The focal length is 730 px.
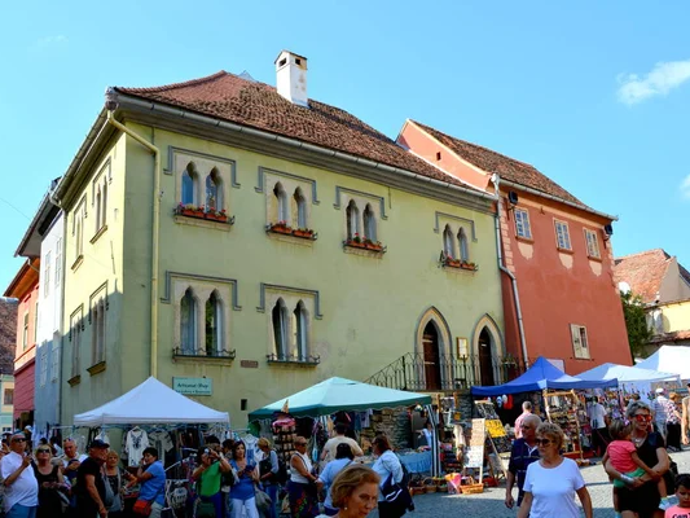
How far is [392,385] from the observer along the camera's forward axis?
19.4 m

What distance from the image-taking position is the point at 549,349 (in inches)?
929

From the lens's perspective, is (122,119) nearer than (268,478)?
No

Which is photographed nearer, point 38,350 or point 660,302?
point 38,350

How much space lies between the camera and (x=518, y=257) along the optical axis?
23920 mm

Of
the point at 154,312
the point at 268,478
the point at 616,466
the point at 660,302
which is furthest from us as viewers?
the point at 660,302

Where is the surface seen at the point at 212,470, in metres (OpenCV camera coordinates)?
(-1.83, 2.93, 10.15)

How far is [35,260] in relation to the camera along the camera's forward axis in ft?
89.9

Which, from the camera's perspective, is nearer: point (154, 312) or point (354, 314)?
point (154, 312)

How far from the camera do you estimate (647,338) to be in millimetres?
37044

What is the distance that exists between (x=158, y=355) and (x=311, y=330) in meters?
4.09

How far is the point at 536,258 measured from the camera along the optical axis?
24.5 meters

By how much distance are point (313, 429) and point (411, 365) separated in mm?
5212

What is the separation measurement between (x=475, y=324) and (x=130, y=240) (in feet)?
36.0

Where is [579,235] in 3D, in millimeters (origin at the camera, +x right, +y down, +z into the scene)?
(8629, -882, 26855)

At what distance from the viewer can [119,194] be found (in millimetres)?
16246

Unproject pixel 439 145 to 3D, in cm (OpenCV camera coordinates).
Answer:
(329, -394, 2545)

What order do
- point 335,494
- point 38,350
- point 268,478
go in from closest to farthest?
point 335,494, point 268,478, point 38,350

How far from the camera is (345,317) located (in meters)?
19.0

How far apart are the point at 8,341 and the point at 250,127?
38.9 m

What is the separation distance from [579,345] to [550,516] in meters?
20.4

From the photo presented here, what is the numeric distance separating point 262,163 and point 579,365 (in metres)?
13.2

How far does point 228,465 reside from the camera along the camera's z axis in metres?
10.1
